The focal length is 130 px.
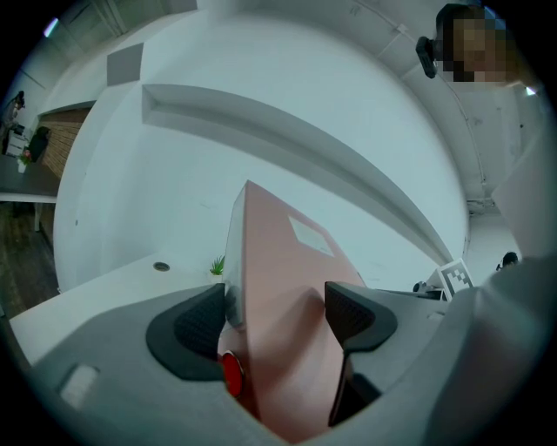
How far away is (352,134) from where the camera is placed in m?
0.497

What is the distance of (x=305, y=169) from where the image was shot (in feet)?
2.073

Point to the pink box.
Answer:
[283,287]

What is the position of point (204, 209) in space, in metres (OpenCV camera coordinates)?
(-0.329, -0.053, 0.531)

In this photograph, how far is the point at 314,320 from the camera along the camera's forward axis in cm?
7.5

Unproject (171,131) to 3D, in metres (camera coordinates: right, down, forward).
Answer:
(-0.548, -0.459, 0.483)

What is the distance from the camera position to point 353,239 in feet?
2.291

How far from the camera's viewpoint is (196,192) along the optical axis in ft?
1.714

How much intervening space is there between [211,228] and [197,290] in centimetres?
53.6

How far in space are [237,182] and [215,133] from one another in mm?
282

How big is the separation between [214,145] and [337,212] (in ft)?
2.323

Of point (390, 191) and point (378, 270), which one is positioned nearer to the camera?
point (390, 191)

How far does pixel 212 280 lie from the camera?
19.03 inches

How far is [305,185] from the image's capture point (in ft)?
2.073

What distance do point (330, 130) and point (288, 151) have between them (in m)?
0.223

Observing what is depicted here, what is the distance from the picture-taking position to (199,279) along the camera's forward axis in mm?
472

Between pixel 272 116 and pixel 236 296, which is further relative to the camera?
pixel 272 116

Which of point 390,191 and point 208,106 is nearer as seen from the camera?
point 208,106
